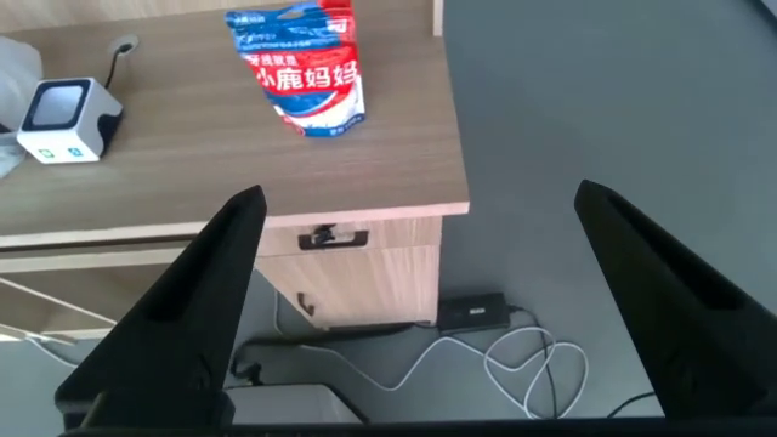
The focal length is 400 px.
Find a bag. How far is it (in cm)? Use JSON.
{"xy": [295, 41], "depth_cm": 46.8}
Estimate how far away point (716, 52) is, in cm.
168.9
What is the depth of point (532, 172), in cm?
141.6
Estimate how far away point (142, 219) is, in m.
0.54
